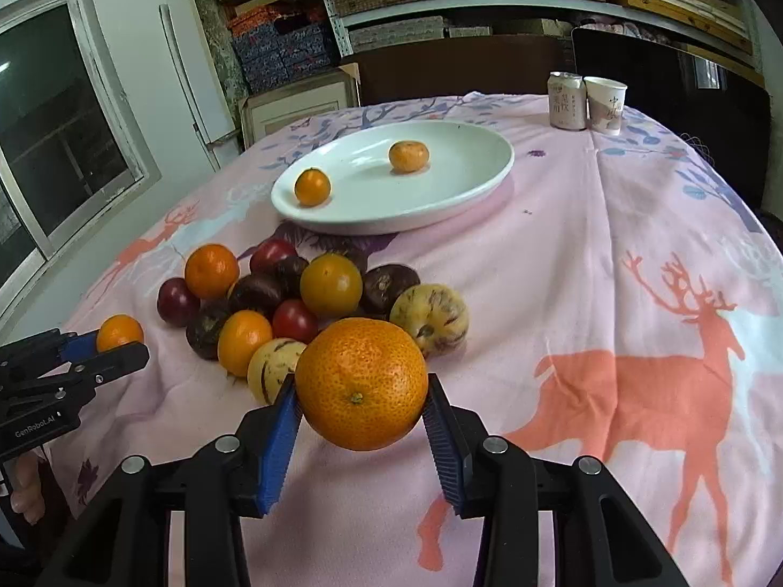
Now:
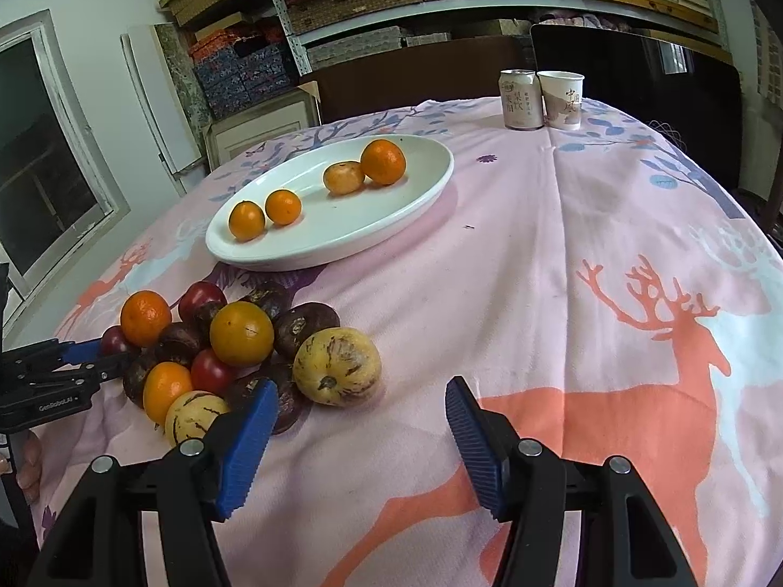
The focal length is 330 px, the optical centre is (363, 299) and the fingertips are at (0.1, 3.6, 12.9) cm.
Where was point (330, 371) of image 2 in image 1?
[430, 321]
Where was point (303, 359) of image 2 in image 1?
[405, 308]
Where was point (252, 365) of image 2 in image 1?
[335, 318]
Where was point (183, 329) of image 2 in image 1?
[262, 280]
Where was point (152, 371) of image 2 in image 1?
[229, 320]
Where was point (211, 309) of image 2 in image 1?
[294, 263]
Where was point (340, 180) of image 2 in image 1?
[407, 158]
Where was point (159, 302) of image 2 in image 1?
[228, 255]
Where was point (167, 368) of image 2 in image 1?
[246, 316]
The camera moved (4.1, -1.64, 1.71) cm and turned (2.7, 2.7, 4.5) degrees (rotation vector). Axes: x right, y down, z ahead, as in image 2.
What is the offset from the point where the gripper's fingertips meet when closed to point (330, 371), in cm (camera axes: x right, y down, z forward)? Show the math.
Same point in image 1: (430, 321)
Lens distortion: small
Corrected for the turn = (430, 321) rotated by (-2.7, -2.7, -4.5) degrees = (416, 332)
Disparity in x = 416 − 330 = 86 px
Pixels from centre = 416 − 363 = 53 px
Depth = (focal length × move right − pixels from centre × move ahead) ÷ disparity = (330 × 4.1 − 53 × 1.71) ÷ 86 = (1353 − 90.63) ÷ 86 = 1262.37 ÷ 86 = 14.7 cm
Right of the camera = (x − centre x) × depth ÷ focal length = (330 − 363) × 14.7 ÷ 330 = -1.5 cm
Down from the camera = (y − centre y) × depth ÷ focal length = (371 − 299) × 14.7 ÷ 330 = 3.2 cm
Offset = (right, down, depth) − fingertips = (-1.5, 3.2, 14.7) − (0.1, 3.6, 12.9) = (-1.6, -0.4, 1.8) cm
Would closing now pinch that exact spot? no
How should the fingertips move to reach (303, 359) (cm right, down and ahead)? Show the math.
Same point in image 1: (405, 308)
Lens distortion: small
Corrected for the turn = (405, 308) rotated by (-2.7, -2.7, -4.5) degrees = (391, 321)
Disparity in x = 391 − 303 = 88 px
Pixels from centre = 391 − 363 = 28 px
Depth = (focal length × move right − pixels from centre × move ahead) ÷ disparity = (330 × 4.1 − 28 × 1.71) ÷ 88 = (1353 − 47.88) ÷ 88 = 1305.12 ÷ 88 = 14.8 cm
Right of the camera = (x − centre x) × depth ÷ focal length = (303 − 363) × 14.8 ÷ 330 = -2.7 cm
Down from the camera = (y − centre y) × depth ÷ focal length = (359 − 299) × 14.8 ÷ 330 = 2.7 cm
Offset = (right, down, depth) − fingertips = (-2.7, 2.7, 14.8) − (0.1, 3.6, 12.9) = (-2.8, -0.9, 1.9) cm
Would closing now pinch that exact spot? no
